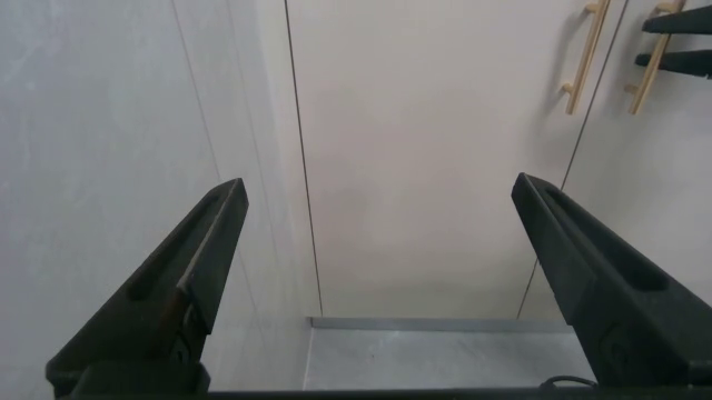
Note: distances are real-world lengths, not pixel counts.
(1) Pixel column 305, row 158 is how far from pixel column 297, row 316?
Solution: 314 mm
(2) Find the distance between pixel column 323, row 353 and the camera.
Solution: 806 mm
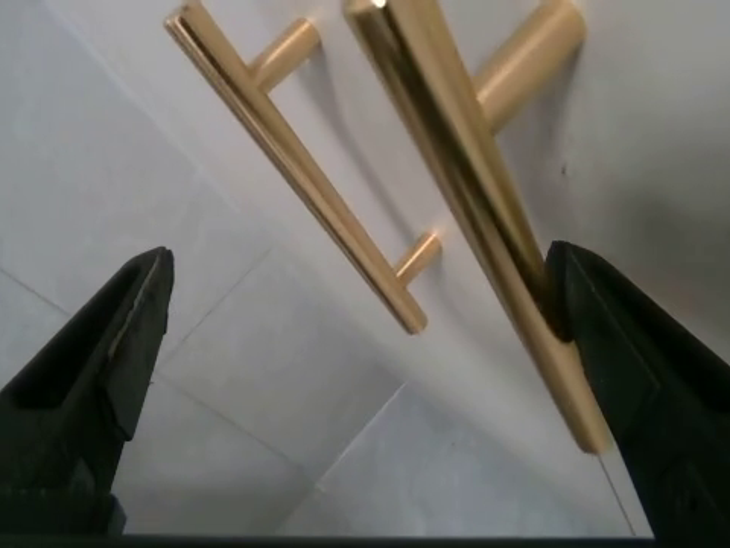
(3) Pixel column 616, row 44 is how far from pixel column 297, row 34?
Solution: 88 mm
(4) Find the distance between pixel column 712, row 99 and the camera.
Solution: 81 mm
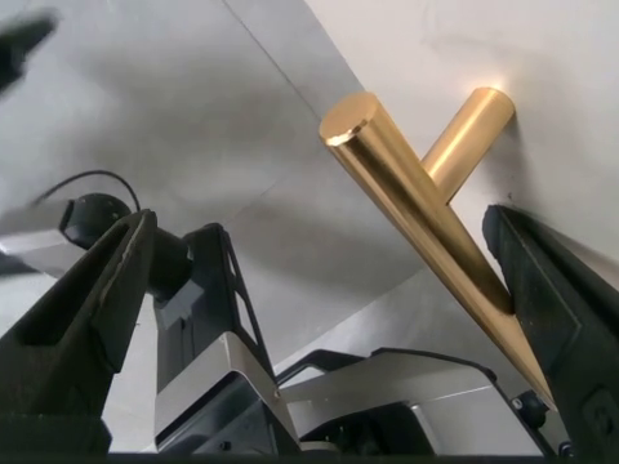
(5) Pixel column 18, row 112 is how far from pixel column 292, row 182?
Solution: 418 mm
(6) Find the distance between pixel column 81, row 19 and the camera.
Solution: 513 mm
